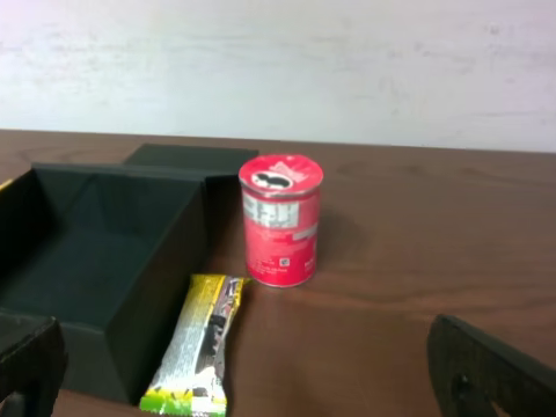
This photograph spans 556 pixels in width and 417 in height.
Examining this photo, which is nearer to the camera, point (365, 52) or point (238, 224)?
point (238, 224)

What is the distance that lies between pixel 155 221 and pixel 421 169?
0.367m

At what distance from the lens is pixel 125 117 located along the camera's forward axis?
2.187ft

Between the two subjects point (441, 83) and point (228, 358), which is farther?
point (441, 83)

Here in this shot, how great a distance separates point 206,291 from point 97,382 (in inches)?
4.18

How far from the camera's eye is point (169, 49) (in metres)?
0.592

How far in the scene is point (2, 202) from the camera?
33.8 cm

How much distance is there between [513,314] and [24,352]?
357 millimetres

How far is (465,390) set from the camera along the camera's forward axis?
87mm

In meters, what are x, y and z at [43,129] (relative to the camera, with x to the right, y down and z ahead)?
(-0.473, -0.160, 0.710)

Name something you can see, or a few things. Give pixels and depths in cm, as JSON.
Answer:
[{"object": "plain pale wall", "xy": [337, 58], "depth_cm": 56.3}]

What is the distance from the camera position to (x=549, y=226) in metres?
0.432

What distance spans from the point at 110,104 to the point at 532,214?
65.7cm

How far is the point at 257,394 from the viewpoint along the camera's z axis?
261mm

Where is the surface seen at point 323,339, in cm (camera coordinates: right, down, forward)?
(3.5, 10.3, 30.1)

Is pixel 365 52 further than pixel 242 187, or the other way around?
pixel 365 52

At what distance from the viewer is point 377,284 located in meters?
0.354

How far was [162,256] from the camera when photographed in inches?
10.73
